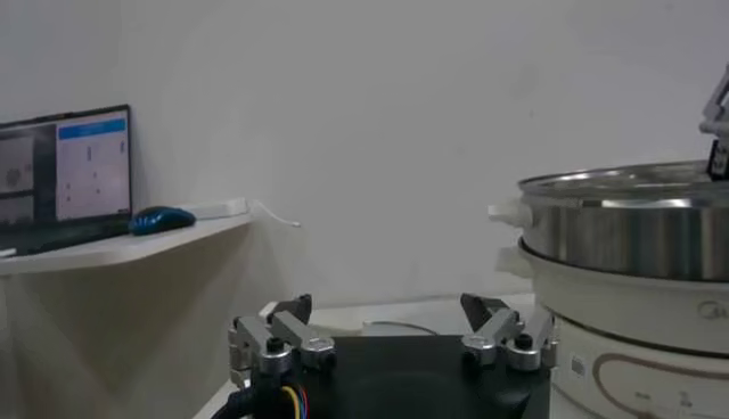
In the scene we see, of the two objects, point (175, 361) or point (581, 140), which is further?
point (175, 361)

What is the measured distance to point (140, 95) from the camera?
0.713 meters

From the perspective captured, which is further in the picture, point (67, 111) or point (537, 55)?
point (67, 111)

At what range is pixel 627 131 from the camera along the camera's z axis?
0.630 metres

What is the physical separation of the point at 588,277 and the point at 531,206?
8.4 centimetres

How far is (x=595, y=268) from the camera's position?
0.297m

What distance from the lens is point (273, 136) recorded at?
27.42 inches

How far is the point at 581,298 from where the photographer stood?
31.2 cm

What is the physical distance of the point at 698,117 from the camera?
61.6cm

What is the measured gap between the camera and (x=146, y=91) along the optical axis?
0.710 meters

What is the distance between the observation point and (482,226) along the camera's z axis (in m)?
0.680

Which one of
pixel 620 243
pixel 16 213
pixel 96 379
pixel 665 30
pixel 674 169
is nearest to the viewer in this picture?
pixel 620 243

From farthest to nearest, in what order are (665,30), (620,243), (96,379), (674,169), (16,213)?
(96,379), (16,213), (665,30), (674,169), (620,243)

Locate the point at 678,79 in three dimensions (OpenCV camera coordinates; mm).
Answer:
(511, -220, 610)

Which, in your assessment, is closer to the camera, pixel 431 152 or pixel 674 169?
pixel 674 169

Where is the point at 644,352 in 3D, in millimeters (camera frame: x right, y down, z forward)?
(211, 107, 284)

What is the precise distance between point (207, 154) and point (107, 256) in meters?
0.366

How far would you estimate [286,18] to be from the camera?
0.666 metres

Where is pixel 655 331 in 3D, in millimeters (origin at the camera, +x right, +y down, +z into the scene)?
(215, 89, 276)

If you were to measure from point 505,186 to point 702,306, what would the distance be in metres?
0.424

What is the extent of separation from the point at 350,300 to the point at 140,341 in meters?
0.463

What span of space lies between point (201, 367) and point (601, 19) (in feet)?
3.255

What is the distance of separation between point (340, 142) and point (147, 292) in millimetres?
505
